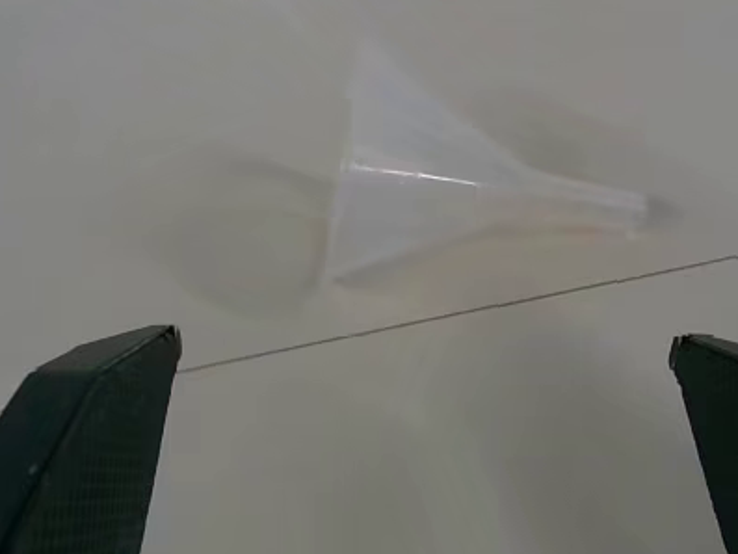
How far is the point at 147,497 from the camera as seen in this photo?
86 millimetres

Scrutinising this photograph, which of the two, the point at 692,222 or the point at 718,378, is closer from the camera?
the point at 718,378

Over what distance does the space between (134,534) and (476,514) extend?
0.232ft

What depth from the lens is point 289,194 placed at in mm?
228

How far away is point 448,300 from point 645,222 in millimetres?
55

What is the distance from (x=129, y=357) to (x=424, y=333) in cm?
10.4

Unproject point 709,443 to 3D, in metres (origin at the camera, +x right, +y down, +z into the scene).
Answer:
(0.043, 0.021, 0.090)

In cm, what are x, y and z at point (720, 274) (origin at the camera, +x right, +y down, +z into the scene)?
(8.3, -0.1, 17.0)

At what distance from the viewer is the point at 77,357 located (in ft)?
0.263

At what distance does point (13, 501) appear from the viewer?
0.059 m

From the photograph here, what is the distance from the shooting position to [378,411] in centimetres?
16.1

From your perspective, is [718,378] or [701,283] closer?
[718,378]

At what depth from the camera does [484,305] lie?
180 mm

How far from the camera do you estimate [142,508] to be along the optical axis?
83mm

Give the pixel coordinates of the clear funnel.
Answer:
(435, 184)

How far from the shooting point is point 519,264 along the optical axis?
7.36 inches
